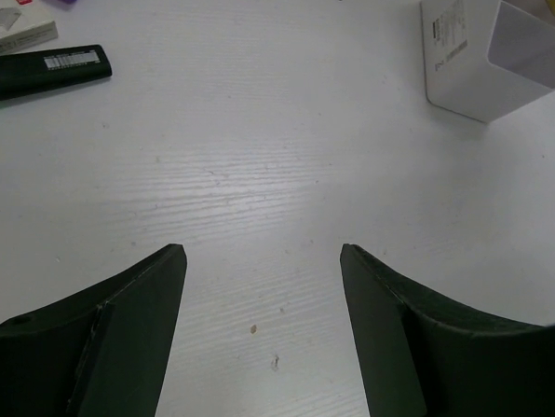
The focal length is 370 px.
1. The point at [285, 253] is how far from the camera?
Roughly 10.8in
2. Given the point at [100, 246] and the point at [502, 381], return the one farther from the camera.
The point at [100, 246]
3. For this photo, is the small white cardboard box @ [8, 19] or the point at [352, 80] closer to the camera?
The small white cardboard box @ [8, 19]
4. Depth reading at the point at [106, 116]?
Roughly 9.9in
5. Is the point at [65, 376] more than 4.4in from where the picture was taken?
No
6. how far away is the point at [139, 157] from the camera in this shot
Roughly 9.9in
